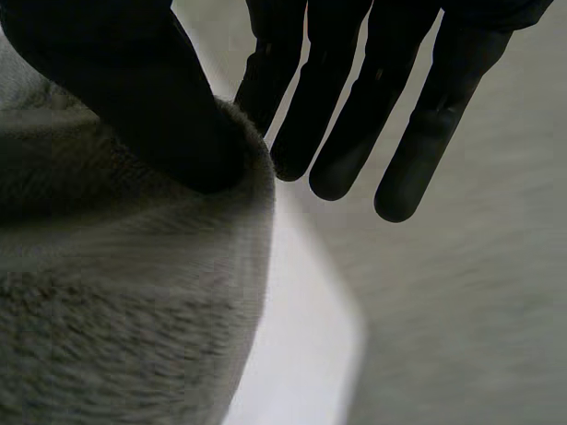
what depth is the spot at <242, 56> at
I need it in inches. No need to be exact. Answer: 24 inches.
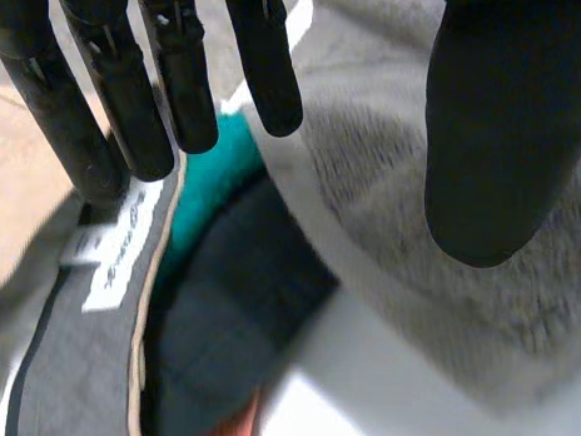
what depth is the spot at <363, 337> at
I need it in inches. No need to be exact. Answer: 7 inches.
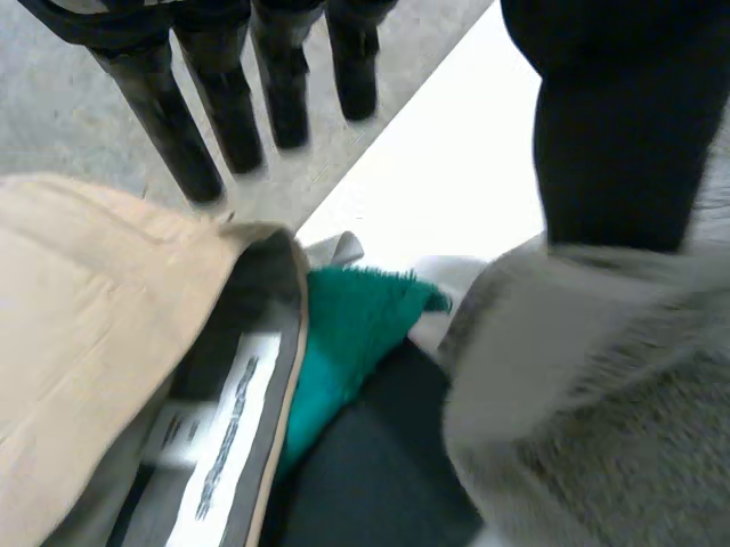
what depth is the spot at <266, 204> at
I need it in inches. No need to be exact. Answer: 20 inches.
